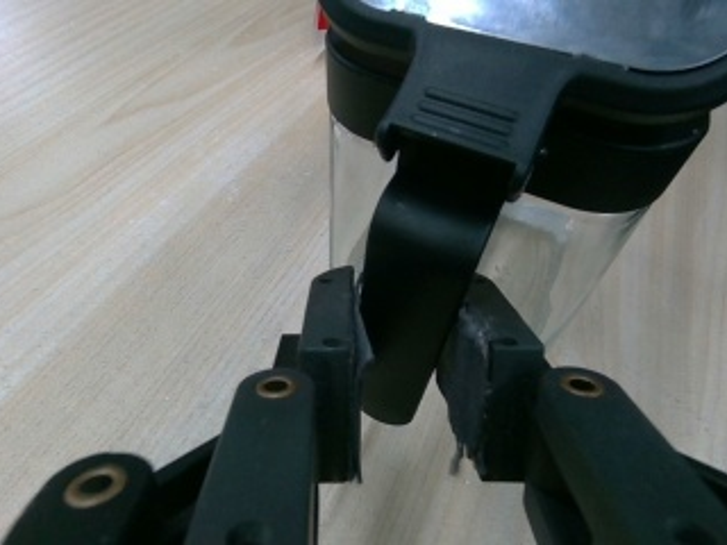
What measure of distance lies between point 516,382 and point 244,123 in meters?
0.181

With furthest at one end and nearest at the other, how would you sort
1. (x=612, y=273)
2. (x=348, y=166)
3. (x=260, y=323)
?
(x=612, y=273) → (x=260, y=323) → (x=348, y=166)

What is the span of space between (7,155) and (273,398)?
19.2cm

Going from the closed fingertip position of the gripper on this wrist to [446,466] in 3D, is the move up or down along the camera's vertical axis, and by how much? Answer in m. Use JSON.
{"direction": "down", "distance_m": 0.043}

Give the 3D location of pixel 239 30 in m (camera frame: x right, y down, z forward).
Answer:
(-0.068, -0.134, 0.271)

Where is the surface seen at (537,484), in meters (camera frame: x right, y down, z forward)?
(0.025, 0.031, 0.071)

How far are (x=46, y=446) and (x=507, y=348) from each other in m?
0.120

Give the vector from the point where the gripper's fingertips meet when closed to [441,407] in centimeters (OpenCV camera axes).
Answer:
(1.3, 3.0, 2.4)

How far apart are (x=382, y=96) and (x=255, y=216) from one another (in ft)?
0.368

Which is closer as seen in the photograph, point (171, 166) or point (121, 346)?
point (121, 346)

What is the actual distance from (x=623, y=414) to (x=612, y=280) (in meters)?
0.123

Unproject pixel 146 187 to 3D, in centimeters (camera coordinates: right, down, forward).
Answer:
(-8.3, -3.2, 18.7)

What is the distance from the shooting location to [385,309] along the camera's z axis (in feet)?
0.276

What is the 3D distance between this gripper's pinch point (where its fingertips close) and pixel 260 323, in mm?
57

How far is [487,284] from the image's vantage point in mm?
95

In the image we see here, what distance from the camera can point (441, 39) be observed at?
0.065 m

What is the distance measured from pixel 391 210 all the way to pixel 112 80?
217mm

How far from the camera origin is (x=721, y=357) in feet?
0.508

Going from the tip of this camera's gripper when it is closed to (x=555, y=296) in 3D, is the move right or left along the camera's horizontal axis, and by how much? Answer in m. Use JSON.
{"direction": "right", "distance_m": 0.039}

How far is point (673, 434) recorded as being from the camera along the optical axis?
0.138m

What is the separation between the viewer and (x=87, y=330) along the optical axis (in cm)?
14.7

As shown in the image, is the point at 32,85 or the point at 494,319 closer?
the point at 494,319

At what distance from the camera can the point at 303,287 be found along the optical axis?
0.162 metres

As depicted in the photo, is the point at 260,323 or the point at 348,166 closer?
the point at 348,166

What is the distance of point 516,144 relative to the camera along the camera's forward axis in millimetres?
64

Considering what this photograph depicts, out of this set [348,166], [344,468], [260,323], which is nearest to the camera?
[344,468]

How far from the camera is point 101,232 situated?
6.73 inches
